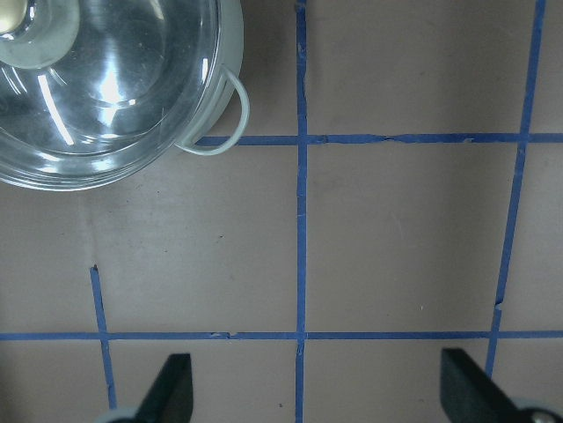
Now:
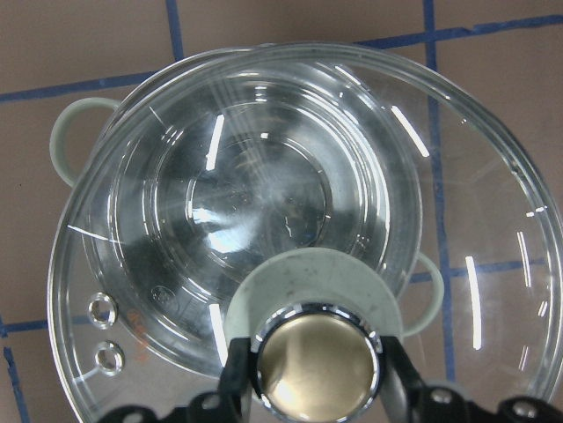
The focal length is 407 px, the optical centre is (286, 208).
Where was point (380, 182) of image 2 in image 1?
out of view
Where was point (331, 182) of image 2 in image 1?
out of view
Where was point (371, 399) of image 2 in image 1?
moved
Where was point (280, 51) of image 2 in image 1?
out of view
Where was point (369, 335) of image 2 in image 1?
moved
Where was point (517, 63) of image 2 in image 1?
out of view
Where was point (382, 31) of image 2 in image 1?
out of view
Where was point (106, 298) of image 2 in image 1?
out of view
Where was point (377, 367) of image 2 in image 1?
moved
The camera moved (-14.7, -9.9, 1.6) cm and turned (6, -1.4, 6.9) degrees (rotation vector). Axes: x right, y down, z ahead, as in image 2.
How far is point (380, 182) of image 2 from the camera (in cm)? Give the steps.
Match in image 1: out of view, so can't triangulate
Estimated depth ≈ 28.2 cm
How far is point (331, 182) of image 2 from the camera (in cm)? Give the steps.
Match in image 1: out of view, so can't triangulate
Estimated depth ≈ 29.7 cm
